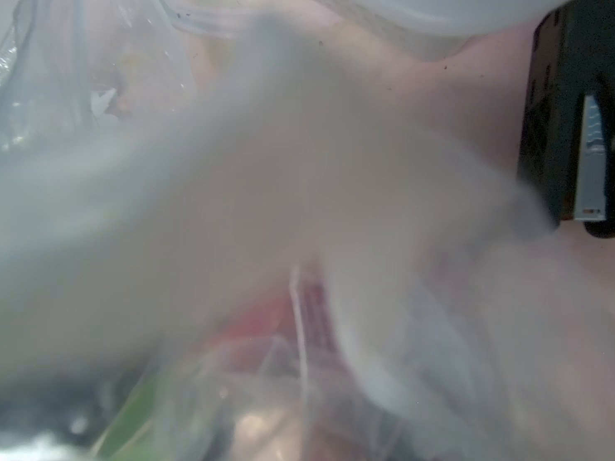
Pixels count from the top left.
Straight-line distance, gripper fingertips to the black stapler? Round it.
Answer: around 16 centimeters
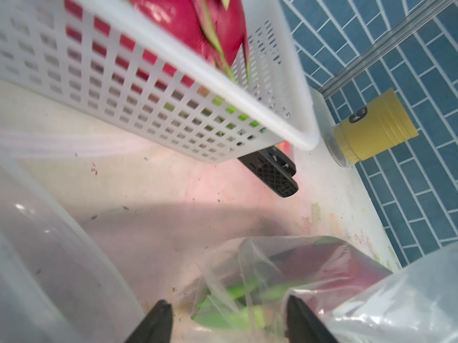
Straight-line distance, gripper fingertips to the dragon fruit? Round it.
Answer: around 18 centimeters
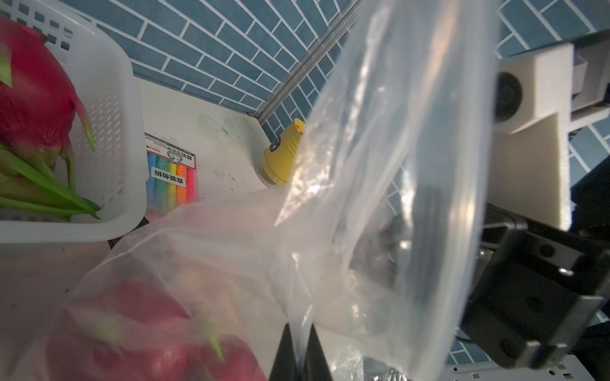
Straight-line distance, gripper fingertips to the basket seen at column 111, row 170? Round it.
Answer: around 24 centimeters
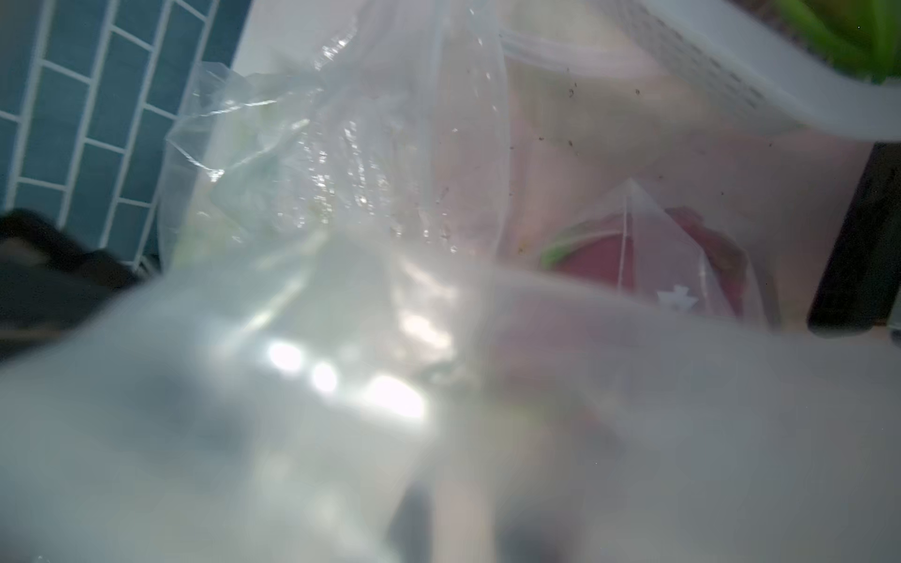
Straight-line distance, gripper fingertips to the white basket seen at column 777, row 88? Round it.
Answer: around 15 centimeters
